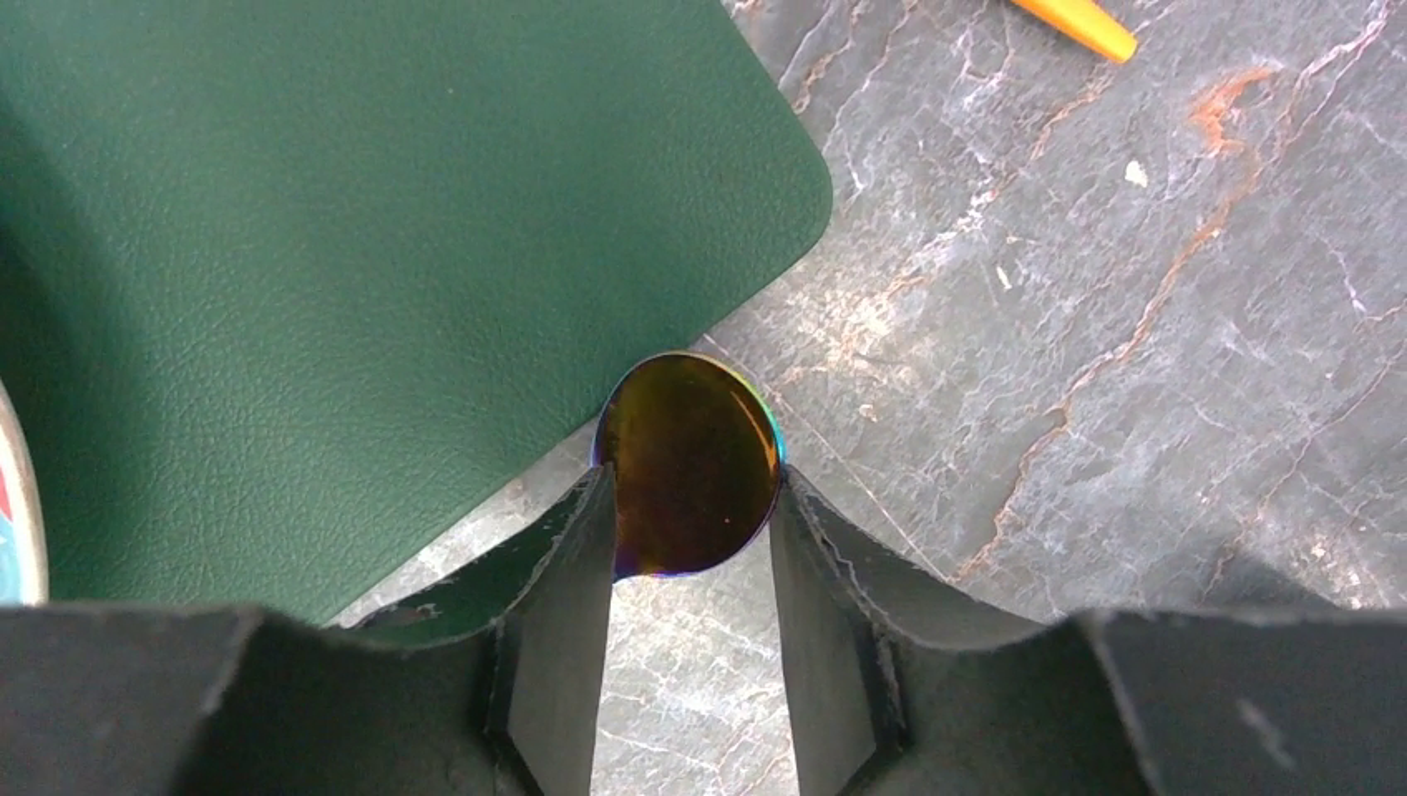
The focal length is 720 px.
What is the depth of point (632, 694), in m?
0.17
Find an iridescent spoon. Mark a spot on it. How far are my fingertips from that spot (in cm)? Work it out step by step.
Where the fingertips would meet: at (692, 481), depth ≈ 15.0 cm
Iridescent spoon: at (686, 430), depth ≈ 14.0 cm
Ahead = object depth − fingertip depth = 14.0 − 15.0 = -1.0 cm
Right of the fingertips ≈ -0.1 cm
Down from the fingertips ≈ -1.1 cm
Distance = √(ahead² + right² + down²) = √((-1.0)² + (-0.1)² + (-1.1)²) = 1.5 cm
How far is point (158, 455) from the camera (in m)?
0.15
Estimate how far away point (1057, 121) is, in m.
0.14
